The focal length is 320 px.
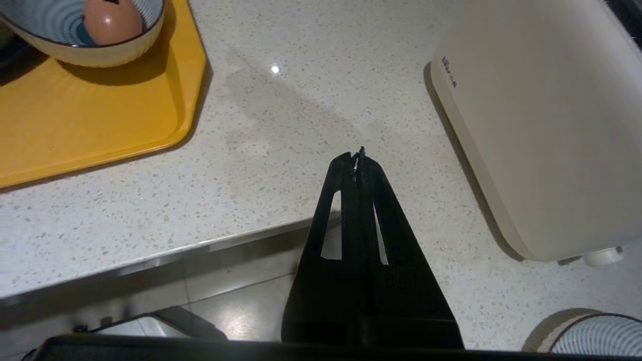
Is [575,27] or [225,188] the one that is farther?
[225,188]

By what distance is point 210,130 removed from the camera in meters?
0.30

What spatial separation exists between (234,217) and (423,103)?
0.24 metres

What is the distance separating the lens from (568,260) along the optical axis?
329 mm

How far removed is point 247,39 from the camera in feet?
1.15

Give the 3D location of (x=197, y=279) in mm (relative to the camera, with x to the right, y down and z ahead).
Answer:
(-402, 316, 1045)

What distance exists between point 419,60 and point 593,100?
0.702 feet

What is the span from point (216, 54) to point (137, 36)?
0.10m

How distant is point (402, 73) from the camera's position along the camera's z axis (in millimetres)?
374

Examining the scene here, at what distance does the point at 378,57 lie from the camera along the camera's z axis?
1.232 ft

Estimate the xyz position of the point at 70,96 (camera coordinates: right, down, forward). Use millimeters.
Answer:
(-215, -73, 276)

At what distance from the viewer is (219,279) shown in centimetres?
105.8

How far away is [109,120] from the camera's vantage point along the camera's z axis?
0.908ft

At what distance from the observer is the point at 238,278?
1.07 meters

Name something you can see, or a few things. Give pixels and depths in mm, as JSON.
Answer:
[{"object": "yellow tray", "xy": [91, 125], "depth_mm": 271}, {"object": "cream appliance", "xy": [546, 131], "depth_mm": 237}]

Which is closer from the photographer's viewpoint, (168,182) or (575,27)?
(575,27)

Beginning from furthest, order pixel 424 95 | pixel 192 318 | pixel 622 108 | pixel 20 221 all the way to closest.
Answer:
pixel 192 318 > pixel 424 95 > pixel 20 221 > pixel 622 108

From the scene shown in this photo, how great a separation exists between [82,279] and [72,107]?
14.2 cm
